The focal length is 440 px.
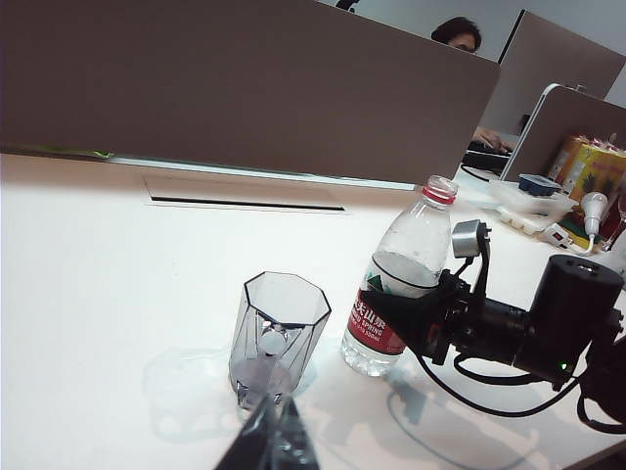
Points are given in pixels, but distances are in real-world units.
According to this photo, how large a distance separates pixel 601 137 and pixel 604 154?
20.5 cm

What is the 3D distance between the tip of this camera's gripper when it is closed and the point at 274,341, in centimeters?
27.3

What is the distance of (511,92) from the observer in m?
1.487

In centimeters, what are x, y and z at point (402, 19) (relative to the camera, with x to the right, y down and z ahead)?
(48.3, -129.0, 265.4)

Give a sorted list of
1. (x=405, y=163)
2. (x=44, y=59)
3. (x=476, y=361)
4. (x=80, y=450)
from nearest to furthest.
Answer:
1. (x=80, y=450)
2. (x=476, y=361)
3. (x=44, y=59)
4. (x=405, y=163)

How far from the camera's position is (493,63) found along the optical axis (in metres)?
1.029

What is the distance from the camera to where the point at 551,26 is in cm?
140.3

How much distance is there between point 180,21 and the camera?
70.7 centimetres

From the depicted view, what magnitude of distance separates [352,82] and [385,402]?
648 millimetres

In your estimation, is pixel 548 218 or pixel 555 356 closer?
pixel 555 356

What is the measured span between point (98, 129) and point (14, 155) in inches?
5.16

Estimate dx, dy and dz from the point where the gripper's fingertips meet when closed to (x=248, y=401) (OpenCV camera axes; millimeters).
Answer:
(-57, 113, 311)

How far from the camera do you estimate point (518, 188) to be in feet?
3.779

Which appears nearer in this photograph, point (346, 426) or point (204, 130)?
point (346, 426)

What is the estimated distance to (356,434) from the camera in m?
0.420

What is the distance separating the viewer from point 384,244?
1.435 ft

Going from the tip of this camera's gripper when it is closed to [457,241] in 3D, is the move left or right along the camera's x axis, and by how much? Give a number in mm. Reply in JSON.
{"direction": "right", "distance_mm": 137}

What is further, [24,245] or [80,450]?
[24,245]

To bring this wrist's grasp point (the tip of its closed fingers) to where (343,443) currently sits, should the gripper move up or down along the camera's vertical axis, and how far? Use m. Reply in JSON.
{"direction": "down", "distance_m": 0.151}

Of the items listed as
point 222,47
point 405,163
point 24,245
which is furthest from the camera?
point 405,163

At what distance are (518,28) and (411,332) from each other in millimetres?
1290

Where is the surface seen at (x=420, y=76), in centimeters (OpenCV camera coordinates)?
(21.3, -34.3, 96.1)

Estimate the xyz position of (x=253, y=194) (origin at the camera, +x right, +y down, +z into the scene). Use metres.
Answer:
(-0.128, -0.080, 0.844)

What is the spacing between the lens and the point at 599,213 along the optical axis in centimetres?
114.3

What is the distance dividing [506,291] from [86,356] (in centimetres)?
66.2

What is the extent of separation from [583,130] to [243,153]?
3.249 ft

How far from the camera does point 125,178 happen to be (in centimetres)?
75.0
